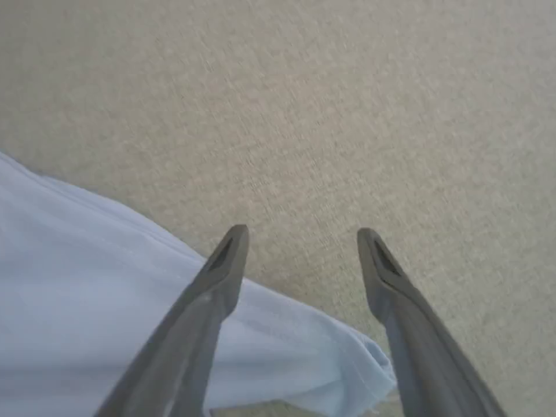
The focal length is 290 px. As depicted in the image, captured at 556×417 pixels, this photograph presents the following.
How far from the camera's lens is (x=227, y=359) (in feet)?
0.411

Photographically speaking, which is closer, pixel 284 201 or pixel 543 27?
pixel 284 201

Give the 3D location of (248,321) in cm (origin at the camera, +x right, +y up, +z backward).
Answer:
(-1.3, -5.1, -13.1)

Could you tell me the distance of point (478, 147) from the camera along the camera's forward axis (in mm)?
151

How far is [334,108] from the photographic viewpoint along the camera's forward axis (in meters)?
0.158

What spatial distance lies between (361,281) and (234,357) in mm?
67

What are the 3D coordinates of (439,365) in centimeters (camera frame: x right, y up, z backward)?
(3.4, -3.3, -5.8)

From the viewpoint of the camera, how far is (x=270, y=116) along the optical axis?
0.157 meters

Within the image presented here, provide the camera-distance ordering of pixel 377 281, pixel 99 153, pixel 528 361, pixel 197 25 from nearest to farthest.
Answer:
pixel 377 281, pixel 528 361, pixel 99 153, pixel 197 25

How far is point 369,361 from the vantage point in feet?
0.399

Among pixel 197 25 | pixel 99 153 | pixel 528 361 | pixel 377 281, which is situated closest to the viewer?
pixel 377 281

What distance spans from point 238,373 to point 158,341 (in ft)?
0.254

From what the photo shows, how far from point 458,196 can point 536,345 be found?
0.257 feet

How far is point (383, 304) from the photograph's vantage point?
8.3 cm

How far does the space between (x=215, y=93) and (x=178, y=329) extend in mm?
132

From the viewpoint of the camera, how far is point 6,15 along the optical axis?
0.195m

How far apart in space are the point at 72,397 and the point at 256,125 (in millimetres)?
153

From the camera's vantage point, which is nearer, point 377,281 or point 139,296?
point 377,281

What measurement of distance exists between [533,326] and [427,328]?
0.354ft

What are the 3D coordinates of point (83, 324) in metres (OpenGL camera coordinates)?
(-0.089, -0.053, -0.134)

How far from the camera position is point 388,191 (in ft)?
0.479

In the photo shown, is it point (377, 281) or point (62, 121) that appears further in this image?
point (62, 121)

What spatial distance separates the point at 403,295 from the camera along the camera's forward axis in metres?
0.077
